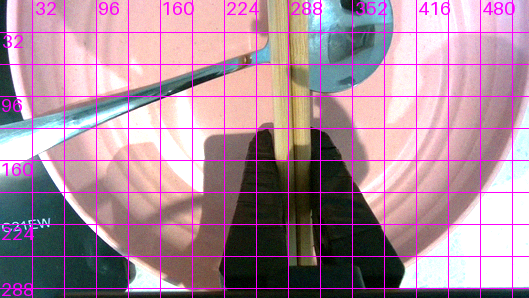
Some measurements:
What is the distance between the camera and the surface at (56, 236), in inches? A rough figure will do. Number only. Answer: 5
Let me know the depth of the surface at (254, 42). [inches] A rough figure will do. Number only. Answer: 5
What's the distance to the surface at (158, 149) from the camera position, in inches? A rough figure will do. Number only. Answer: 5
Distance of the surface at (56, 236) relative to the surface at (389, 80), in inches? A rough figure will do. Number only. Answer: 7
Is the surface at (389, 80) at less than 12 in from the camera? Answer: yes
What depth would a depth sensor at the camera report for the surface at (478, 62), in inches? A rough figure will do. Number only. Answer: 5
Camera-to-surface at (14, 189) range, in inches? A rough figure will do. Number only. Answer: 5
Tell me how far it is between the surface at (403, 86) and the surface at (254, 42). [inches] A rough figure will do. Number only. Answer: 3
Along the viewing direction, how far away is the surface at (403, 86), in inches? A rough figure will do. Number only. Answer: 5
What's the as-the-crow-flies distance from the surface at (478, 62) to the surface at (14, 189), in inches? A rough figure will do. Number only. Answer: 9
